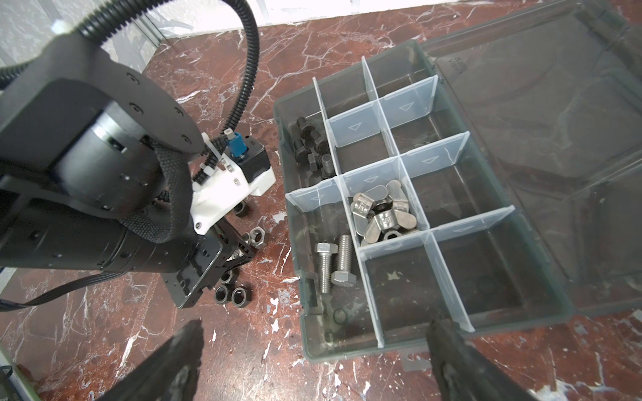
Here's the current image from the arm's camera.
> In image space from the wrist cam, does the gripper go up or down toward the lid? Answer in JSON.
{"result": "up"}
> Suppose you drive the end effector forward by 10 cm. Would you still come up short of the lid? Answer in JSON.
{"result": true}
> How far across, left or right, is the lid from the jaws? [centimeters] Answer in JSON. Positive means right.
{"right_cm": 26.8}
